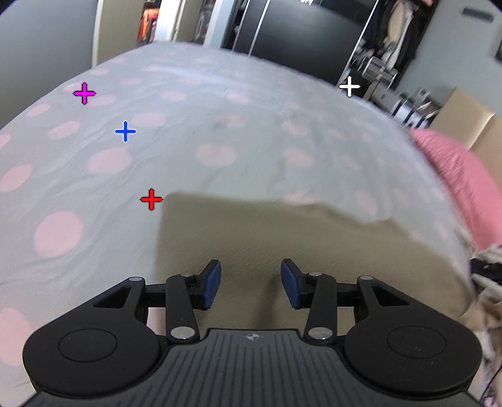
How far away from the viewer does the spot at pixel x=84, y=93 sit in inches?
around 17.8 in
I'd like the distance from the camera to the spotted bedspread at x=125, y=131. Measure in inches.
around 15.3 in
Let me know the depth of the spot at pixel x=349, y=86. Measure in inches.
around 79.7 in
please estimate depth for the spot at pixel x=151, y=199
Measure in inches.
around 12.1 in
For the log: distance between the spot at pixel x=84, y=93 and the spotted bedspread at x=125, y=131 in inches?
around 10.8 in
